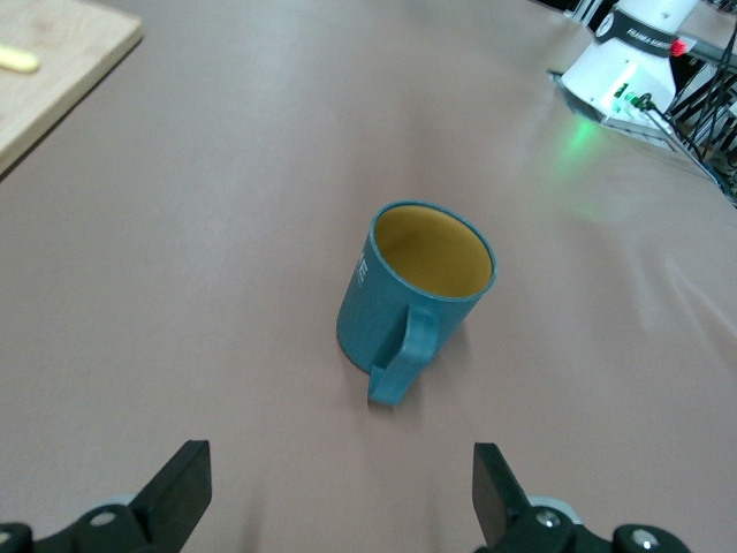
TCP lateral offset to the handle @ [389, 383]: Right 2cm
range to the cup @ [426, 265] from gripper tips: 17cm
axial distance tip to the handle @ [389, 383]: 9cm
